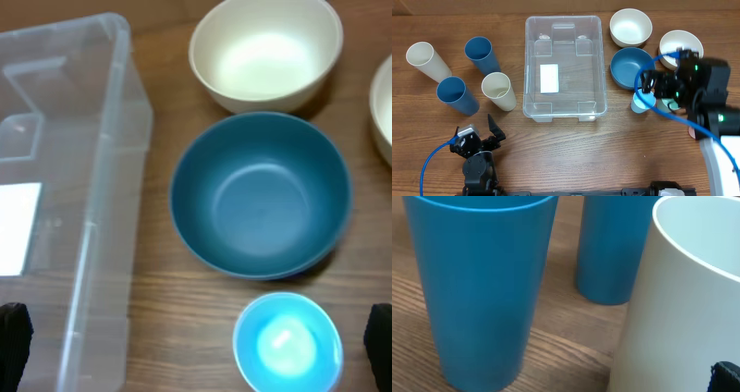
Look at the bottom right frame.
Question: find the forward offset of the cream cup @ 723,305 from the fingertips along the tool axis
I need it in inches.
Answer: roughly 1.9 in

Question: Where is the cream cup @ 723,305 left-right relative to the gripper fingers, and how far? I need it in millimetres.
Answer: right by 75 mm

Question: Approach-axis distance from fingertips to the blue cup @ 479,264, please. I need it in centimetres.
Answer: roughly 8.2 cm

